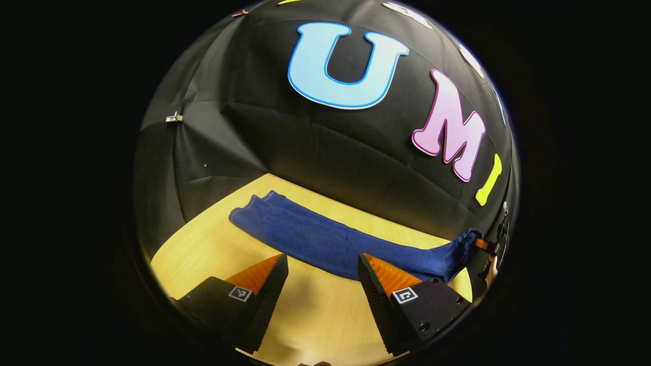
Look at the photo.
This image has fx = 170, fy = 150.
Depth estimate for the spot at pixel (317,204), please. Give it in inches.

22.6

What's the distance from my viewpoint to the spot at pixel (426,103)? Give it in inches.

13.2

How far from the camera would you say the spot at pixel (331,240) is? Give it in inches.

16.6

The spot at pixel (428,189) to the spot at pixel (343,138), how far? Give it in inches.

14.1

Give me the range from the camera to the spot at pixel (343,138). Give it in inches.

17.5

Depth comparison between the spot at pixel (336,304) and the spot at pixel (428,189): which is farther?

spot at pixel (428,189)

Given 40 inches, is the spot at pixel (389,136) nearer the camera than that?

Yes

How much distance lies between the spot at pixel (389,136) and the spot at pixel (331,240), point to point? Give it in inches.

14.4

